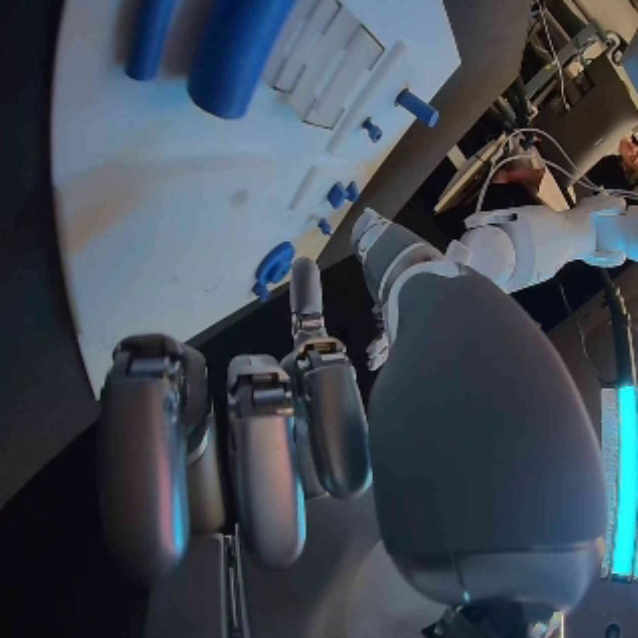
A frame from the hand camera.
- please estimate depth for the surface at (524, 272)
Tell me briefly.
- The distance between the lens and the surface at (524, 272) is 0.322 metres.
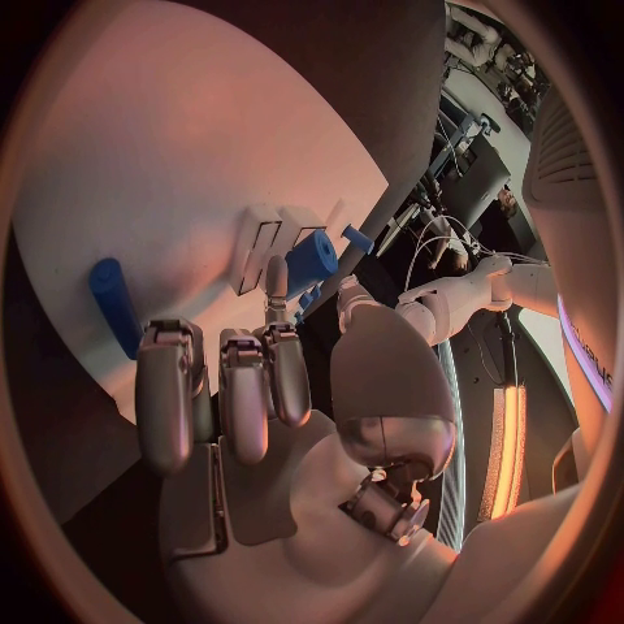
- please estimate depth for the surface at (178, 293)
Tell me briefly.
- The distance between the lens and the surface at (178, 293) is 0.090 metres.
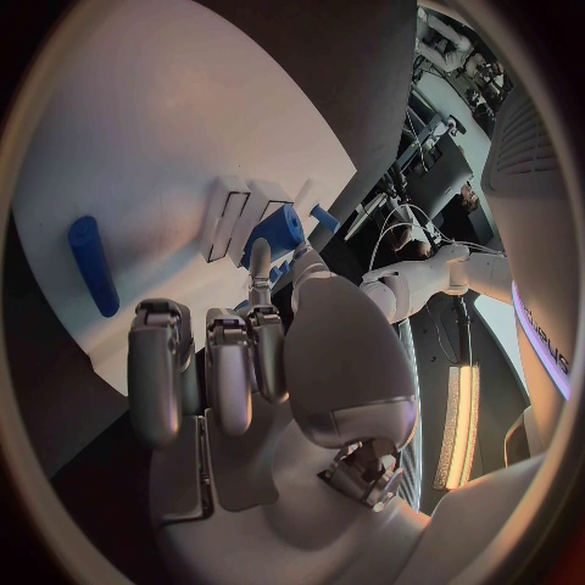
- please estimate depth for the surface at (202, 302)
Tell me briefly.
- The distance between the lens and the surface at (202, 302) is 0.193 metres.
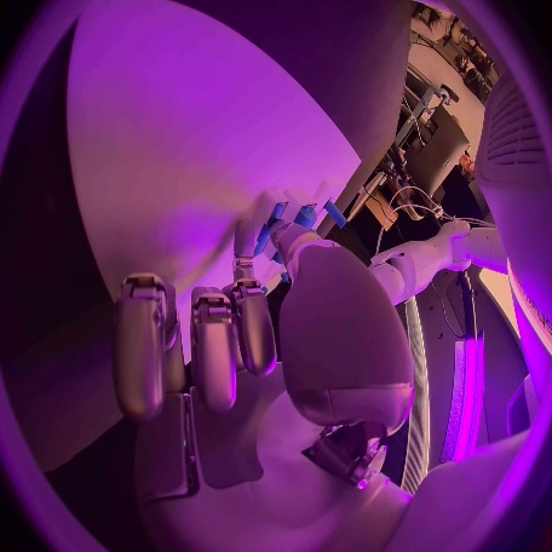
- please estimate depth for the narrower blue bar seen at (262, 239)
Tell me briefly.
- The distance between the lens and the narrower blue bar seen at (262, 239) is 0.137 metres.
